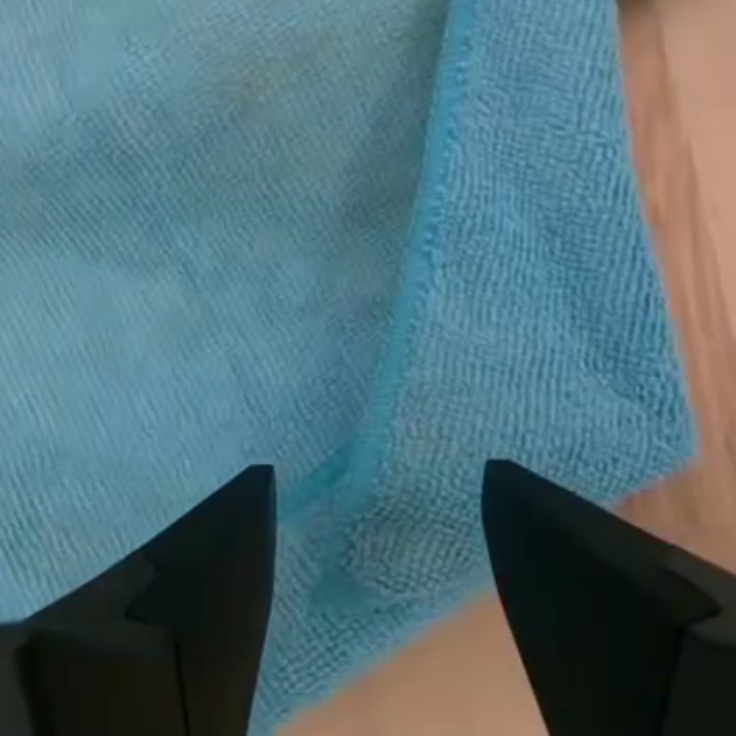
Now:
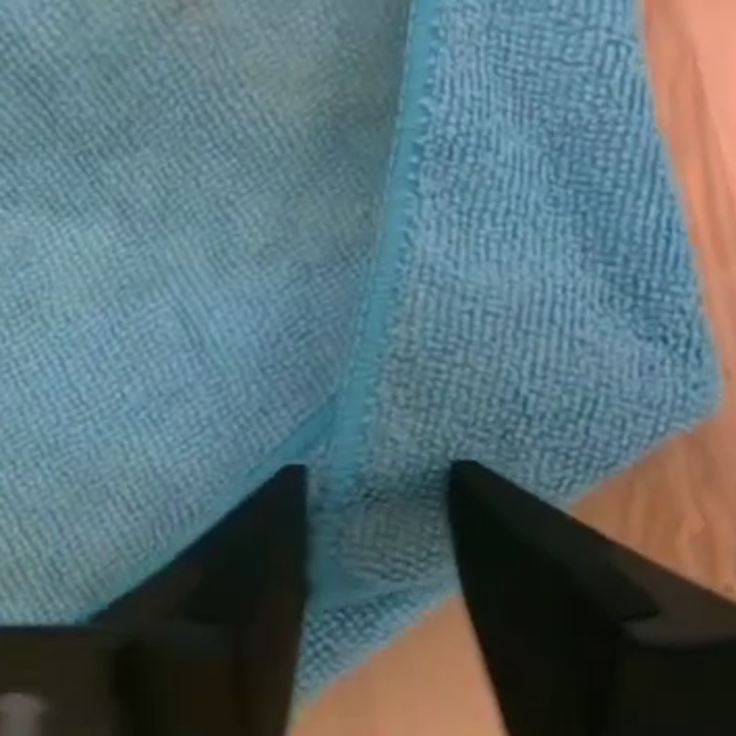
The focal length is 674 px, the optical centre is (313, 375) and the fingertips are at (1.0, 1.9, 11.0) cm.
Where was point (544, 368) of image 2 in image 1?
[536, 413]
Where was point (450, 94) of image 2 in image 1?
[461, 182]
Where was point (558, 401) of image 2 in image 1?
[551, 442]
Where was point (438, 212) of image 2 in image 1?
[447, 280]
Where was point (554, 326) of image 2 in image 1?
[543, 380]
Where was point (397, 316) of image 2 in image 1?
[410, 361]
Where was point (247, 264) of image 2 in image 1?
[290, 318]
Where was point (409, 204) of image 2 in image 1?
[423, 272]
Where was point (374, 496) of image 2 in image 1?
[384, 515]
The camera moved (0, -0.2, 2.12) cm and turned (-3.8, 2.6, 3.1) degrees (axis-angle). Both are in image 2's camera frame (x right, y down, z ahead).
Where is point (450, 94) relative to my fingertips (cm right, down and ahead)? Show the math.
Match in image 1: (461, 182)
Lens distortion: small
Corrected for the turn = (461, 182) rotated by (3.8, -2.6, -3.1) degrees = (420, 127)
Disparity in y = 127 − 94 = 33 px
Pixels from centre = 127 − 375 = -248 px
Depth = (focal length × move down − pixels from centre × move ahead) / disparity = (674 × (-0.2) − (-248) × 2.12) / 33 = (-134.8 − (-525.76)) / 33 = 390.96 / 33 = 11.8 cm
Right of the camera = (x − centre x) × depth / focal length = (450 − 313) × 11.8 / 674 = 2.4 cm
Down from the camera = (y − centre y) × depth / focal length = (94 − 375) × 11.8 / 674 = -4.9 cm
Offset = (right, down, depth) − fingertips = (2.4, -4.9, 11.8) − (1.0, 1.9, 11.0) = (1.4, -6.8, 0.8) cm
Between the fingers? no
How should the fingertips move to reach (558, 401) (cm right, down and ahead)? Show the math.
Match in image 1: (551, 442)
Lens distortion: small
Corrected for the turn = (551, 442) rotated by (3.8, -2.6, -3.1) degrees = (518, 385)
Disparity in x = 518 − 558 = -40 px
Pixels from centre = 518 − 313 = 205 px
Depth = (focal length × move right − pixels from centre × move ahead) / disparity = (674 × 0 − 205 × 2.12) / (-40) = (0 − 434.6) / (-40) = -434.6 / (-40) = 10.9 cm
Right of the camera = (x − centre x) × depth / focal length = (558 − 313) × 10.9 / 674 = 4.0 cm
Down from the camera = (y − centre y) × depth / focal length = (401 − 375) × 10.9 / 674 = 0.4 cm
Offset = (right, down, depth) − fingertips = (4.0, 0.4, 10.9) − (1.0, 1.9, 11.0) = (3.0, -1.5, -0.1) cm
Between the fingers? maybe
